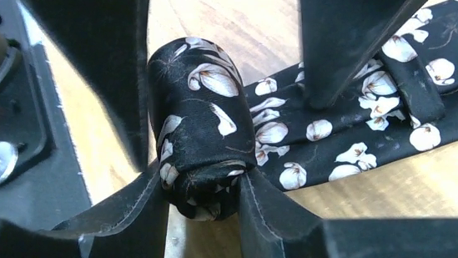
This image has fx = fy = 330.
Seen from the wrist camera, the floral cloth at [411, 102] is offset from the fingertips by 8.8 centimetres to the right.
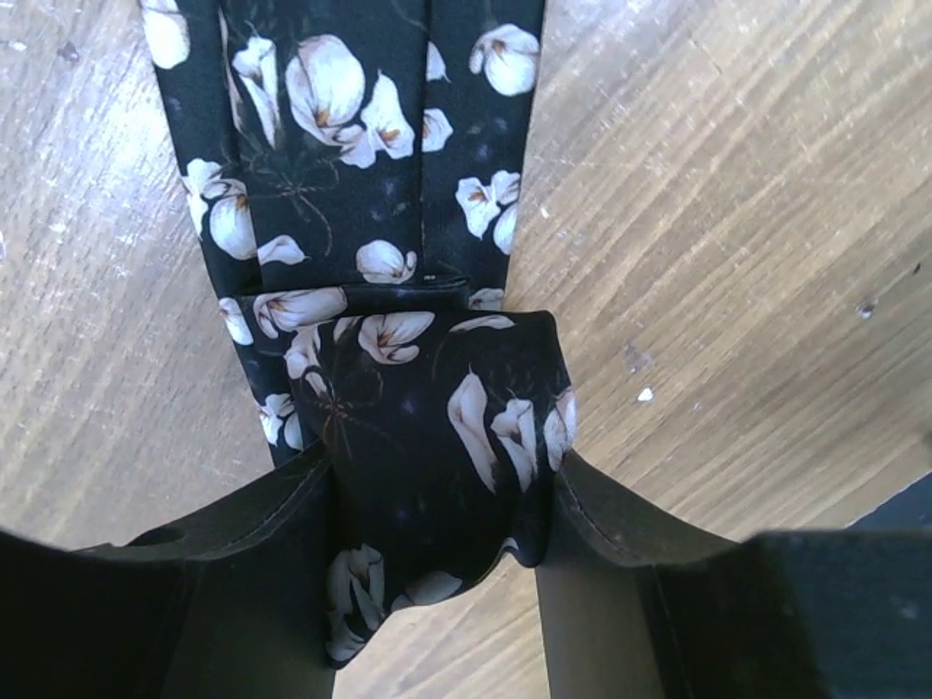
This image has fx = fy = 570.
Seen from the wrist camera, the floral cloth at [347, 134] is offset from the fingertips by 1.6 centimetres to the left.
